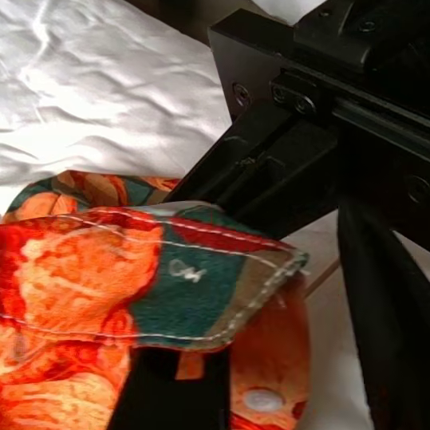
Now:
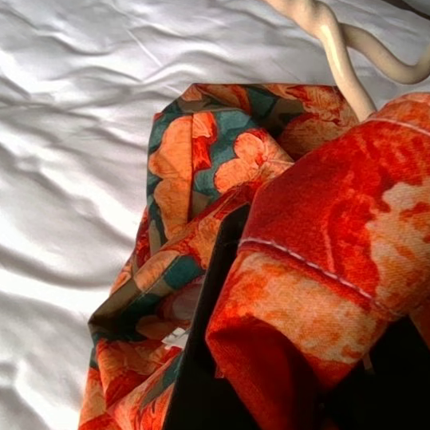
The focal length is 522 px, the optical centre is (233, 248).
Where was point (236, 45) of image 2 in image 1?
[131, 132]
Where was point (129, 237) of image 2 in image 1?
out of view
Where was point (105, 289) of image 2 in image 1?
out of view
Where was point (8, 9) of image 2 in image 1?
out of view
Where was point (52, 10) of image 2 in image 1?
out of view
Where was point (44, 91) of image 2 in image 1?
out of view
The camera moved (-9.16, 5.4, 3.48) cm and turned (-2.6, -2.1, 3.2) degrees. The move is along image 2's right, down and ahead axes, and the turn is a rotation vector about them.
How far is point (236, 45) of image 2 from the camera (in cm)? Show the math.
Match in image 1: (131, 132)
Lens distortion: small
With the camera's turn undone = (131, 132) rotated by (2.6, 2.1, -3.2) degrees = (143, 113)
Disparity in x = 143 − 236 = -93 px
Pixels from centre = 143 − 233 = -90 px
Depth = (focal length × move right − pixels from centre × move ahead) / disparity = (522 × (-9.16) − (-90) × 3.48) / (-93) = (-4781.52 − (-313.2)) / (-93) = -4468.32 / (-93) = 48.0 cm
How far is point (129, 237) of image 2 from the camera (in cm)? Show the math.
Match in image 1: out of view, so can't triangulate
Estimated depth ≈ 37.5 cm
